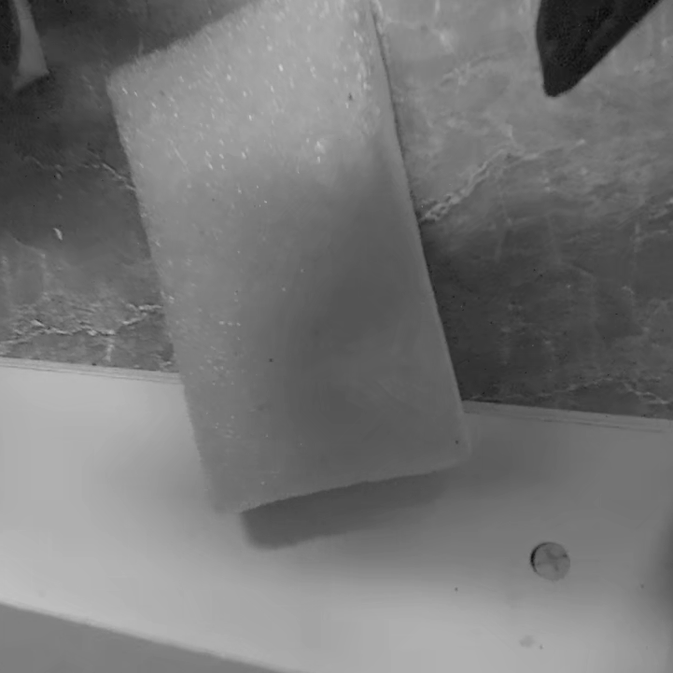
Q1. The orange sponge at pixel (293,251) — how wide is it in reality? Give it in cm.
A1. Approximately 7.0 cm.

